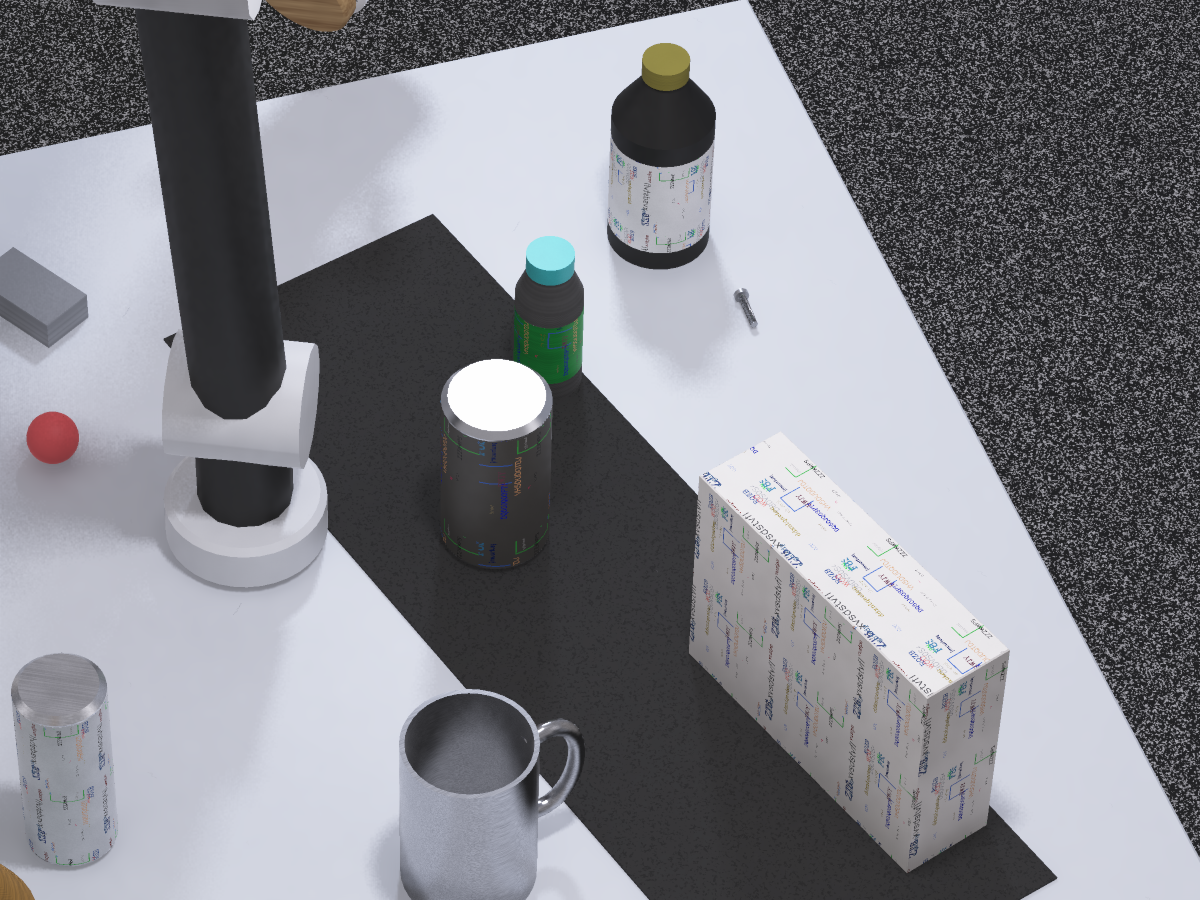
> How far from the bottle at (661, 164) is the can at (65, 758)?
Approx. 2.0 feet
> Give the depth of the spot at pixel (200, 414) relative to the camera.
Approx. 9.2 feet
> Farther one, the bottle at (661, 164) or the spot at pixel (1047, 100)?
The spot at pixel (1047, 100)
> How far off is the spot at pixel (200, 414) from the spot at pixel (22, 748)?
Approx. 0.8 feet
> How much distance separates the camera from the spot at pixel (22, 748)?
Approx. 8.8 feet
